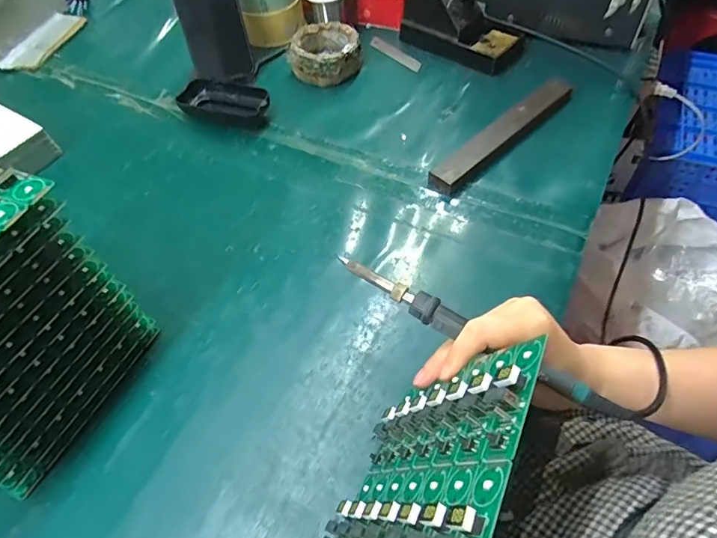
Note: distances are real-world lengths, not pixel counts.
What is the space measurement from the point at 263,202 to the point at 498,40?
1.193ft

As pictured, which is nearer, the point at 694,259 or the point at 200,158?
the point at 200,158

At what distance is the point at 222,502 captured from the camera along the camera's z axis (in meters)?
0.327

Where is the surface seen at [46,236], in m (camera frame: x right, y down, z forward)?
(-0.200, -0.021, 0.300)

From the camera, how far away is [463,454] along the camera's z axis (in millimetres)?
233

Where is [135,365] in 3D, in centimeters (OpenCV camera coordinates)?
(-18.6, 8.1, 39.3)

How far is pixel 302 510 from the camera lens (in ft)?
1.044

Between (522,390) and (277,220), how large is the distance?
0.313 meters

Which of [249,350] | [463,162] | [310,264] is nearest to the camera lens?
[249,350]

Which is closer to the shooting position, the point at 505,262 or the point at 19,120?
the point at 505,262

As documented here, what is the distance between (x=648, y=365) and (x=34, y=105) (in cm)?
73.4

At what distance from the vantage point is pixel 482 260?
0.424 metres

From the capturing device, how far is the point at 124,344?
38.1 cm

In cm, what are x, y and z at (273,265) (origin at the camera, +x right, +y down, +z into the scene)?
(-7.9, -0.3, 44.0)

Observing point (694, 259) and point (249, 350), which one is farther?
point (694, 259)

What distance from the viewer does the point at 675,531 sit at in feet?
0.744

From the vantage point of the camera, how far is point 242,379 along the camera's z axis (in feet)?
1.222

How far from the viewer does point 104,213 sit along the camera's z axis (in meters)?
0.501

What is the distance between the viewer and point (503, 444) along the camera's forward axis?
21.1 centimetres

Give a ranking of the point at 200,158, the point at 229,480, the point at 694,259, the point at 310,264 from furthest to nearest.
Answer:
the point at 694,259
the point at 200,158
the point at 310,264
the point at 229,480

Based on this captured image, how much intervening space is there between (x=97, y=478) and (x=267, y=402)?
132mm

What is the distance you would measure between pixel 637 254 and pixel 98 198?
2.888ft

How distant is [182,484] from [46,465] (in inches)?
4.11
